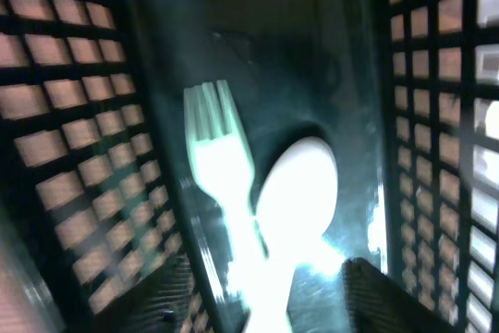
1. How far are the fingers' ends from the white spoon seen at x=297, y=200?
Options: 53 mm | 104 mm | 27 mm
53 mm
